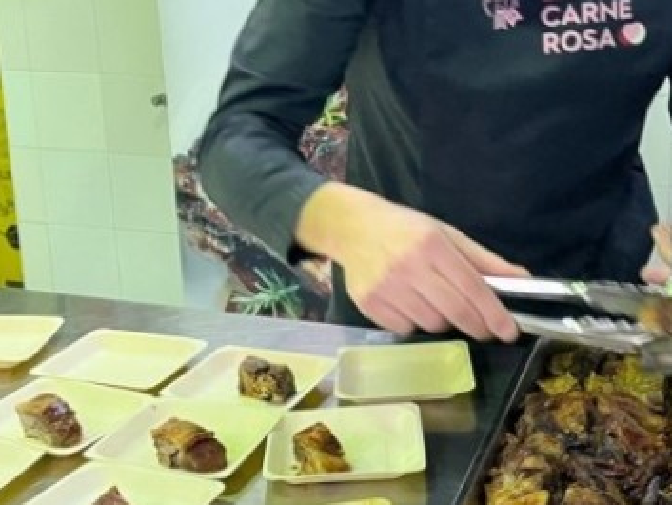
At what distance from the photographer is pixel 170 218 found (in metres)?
3.72

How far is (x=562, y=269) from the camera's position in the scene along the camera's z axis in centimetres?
178

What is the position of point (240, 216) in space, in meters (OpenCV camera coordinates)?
(-0.12, -0.05, 1.44)

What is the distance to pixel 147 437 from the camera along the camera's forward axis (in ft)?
4.70

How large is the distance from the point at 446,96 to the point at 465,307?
18.4 inches

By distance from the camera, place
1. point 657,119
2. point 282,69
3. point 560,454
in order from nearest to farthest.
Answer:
point 560,454, point 282,69, point 657,119

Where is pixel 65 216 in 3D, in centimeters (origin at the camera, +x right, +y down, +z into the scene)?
(-90, -13, 387)

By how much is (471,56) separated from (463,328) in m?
0.48

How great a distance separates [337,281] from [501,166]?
1.28 feet

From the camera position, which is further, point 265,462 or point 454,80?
point 454,80

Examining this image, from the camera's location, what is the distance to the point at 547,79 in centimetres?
161

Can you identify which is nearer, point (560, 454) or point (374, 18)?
point (560, 454)

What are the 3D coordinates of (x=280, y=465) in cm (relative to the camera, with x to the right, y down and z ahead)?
(-6, 24, 131)

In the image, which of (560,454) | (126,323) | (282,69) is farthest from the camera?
(126,323)

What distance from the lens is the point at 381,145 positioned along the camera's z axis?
1.76 m

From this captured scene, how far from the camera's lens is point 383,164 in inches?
69.8

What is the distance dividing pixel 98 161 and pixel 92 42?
391 millimetres

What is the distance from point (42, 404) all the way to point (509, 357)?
24.5 inches

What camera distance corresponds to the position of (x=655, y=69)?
167cm

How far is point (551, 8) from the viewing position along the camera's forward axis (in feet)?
5.21

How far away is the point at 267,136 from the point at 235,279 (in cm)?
164

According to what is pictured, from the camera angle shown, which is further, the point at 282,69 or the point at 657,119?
the point at 657,119

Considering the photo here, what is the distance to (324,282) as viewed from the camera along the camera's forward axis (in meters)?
2.91
